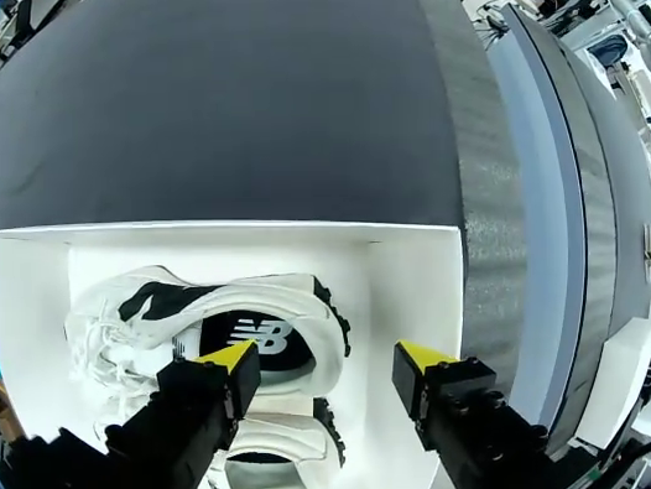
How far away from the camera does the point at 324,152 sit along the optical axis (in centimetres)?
25.5

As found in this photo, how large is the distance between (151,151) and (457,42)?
47.8 centimetres

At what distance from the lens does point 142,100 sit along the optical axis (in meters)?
0.230

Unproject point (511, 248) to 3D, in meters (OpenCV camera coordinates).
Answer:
(0.245, 0.005, 0.282)

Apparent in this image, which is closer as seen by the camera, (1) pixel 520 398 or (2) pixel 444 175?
(2) pixel 444 175

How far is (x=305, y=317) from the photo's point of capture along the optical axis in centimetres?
15.7

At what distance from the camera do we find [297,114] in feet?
0.832

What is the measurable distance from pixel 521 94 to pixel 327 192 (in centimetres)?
65.5

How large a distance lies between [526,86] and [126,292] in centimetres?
87.4

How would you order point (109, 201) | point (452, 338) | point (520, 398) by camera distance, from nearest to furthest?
point (452, 338) → point (109, 201) → point (520, 398)

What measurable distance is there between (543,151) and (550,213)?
152 millimetres

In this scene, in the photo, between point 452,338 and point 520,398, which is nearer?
point 452,338

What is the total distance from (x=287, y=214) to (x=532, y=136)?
631 millimetres

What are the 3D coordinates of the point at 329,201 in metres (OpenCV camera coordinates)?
(0.004, -0.042, 0.253)

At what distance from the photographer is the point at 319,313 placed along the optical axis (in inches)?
6.35

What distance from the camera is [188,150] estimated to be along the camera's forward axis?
9.32 inches

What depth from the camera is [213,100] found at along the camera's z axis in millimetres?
242

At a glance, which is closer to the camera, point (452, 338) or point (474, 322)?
point (452, 338)

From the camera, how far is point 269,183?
24.6 centimetres

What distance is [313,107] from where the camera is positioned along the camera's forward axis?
256 millimetres

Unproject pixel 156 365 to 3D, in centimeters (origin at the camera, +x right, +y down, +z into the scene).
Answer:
(-11.9, 8.5, 14.1)

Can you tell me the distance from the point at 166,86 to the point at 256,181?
0.612 feet

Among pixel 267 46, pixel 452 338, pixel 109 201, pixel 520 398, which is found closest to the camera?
pixel 452 338
